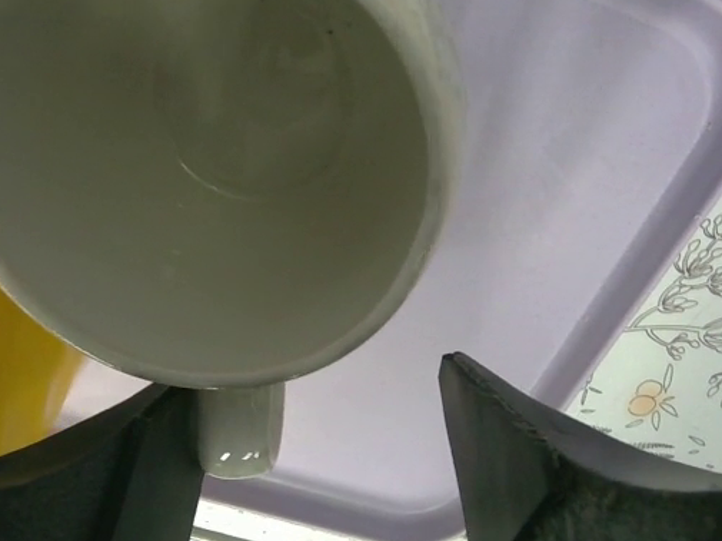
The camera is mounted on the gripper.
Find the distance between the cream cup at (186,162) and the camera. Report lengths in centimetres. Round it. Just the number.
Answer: 14
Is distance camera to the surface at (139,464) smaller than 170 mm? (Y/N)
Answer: Y
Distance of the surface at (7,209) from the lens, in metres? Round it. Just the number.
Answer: 0.09
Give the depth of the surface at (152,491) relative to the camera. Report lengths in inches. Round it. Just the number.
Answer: 4
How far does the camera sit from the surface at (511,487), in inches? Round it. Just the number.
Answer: 4
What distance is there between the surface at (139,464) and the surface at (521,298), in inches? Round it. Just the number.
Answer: 6
